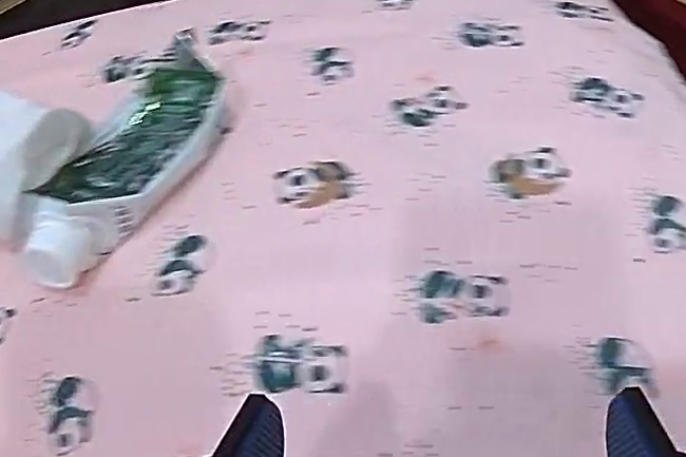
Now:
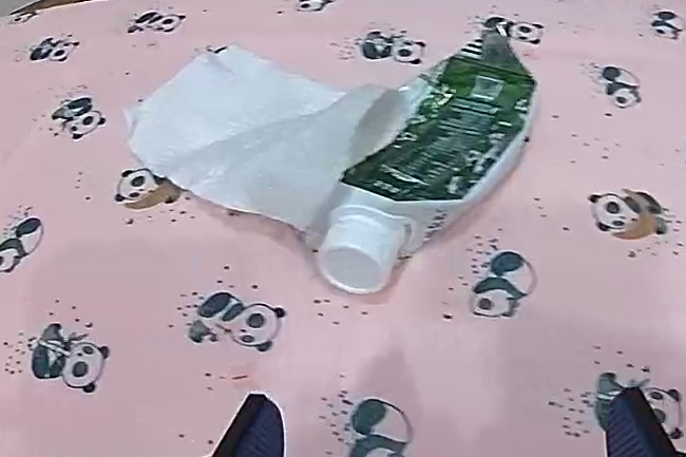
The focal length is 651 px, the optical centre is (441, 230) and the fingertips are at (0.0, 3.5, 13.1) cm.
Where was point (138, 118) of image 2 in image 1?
out of view
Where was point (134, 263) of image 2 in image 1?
out of view
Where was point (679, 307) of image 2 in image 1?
[354, 266]
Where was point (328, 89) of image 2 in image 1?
[66, 116]
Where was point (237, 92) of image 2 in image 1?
out of view
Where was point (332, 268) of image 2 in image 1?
[33, 269]
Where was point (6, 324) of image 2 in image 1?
out of view
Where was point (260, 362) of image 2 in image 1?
out of view
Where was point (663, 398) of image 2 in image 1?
[327, 354]
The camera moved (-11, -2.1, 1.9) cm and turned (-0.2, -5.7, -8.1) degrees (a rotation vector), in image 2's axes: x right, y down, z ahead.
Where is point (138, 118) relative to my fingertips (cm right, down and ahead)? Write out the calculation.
Same point in image 1: out of view, so can't triangulate
Depth by eye ≈ 29.7 cm
Right of the camera ≈ -15.1 cm
Down from the camera ≈ -5.6 cm
Offset = (right, down, depth) - fingertips = (-15.1, -5.6, 29.7) - (0.0, 3.5, 13.1) = (-15.1, -9.1, 16.6) cm
If I closed now, would that point be between the fingertips? no
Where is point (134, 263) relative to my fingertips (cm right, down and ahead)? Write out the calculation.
Same point in image 1: out of view, so can't triangulate
Depth by eye ≈ 25.3 cm
Right of the camera ≈ -13.0 cm
Down from the camera ≈ 1.4 cm
Offset = (right, down, depth) - fingertips = (-13.0, 1.4, 25.3) - (0.0, 3.5, 13.1) = (-13.0, -2.1, 12.2) cm
If I closed now, would that point be between the fingertips? no
